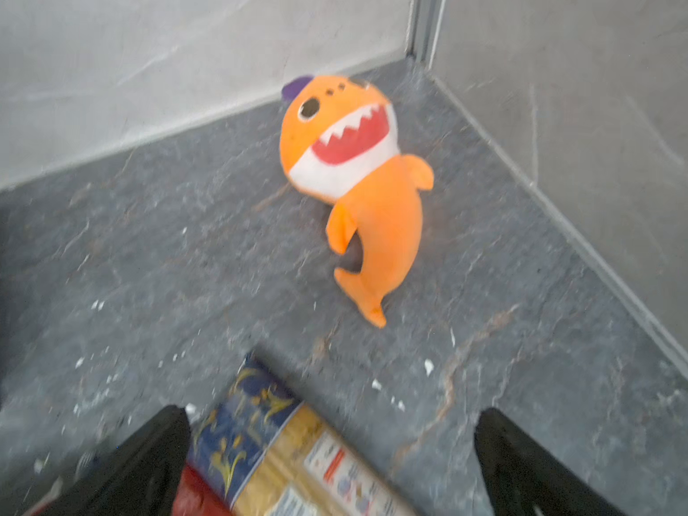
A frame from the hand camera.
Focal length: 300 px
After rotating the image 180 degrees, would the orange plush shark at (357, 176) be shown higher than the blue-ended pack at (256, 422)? no
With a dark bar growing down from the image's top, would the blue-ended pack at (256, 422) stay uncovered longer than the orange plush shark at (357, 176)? yes
